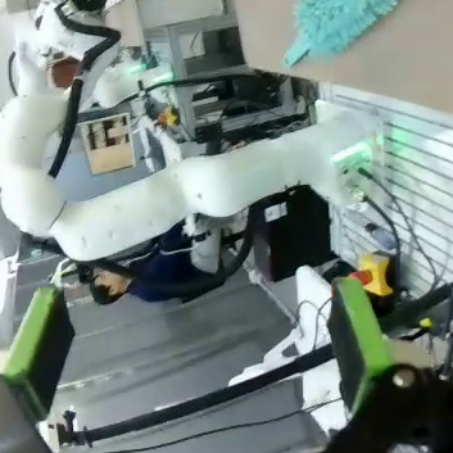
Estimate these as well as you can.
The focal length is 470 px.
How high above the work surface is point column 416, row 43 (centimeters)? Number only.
0.0
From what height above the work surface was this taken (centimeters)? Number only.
42.2
